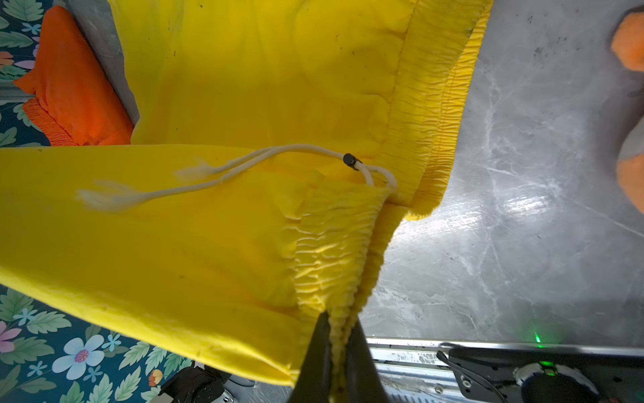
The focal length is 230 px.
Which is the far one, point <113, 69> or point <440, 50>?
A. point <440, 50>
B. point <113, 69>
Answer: B.
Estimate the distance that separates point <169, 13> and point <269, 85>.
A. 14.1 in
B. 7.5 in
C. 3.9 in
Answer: B.
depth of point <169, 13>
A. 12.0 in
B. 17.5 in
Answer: A.
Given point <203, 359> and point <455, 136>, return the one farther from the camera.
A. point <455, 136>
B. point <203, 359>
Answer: A.
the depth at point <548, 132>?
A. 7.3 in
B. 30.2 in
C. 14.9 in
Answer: A.
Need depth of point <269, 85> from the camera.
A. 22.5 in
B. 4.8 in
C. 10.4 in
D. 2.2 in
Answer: C.
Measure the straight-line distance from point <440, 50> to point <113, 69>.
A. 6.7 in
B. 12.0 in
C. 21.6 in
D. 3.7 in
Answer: C.
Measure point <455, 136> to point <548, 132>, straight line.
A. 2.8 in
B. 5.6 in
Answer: A.
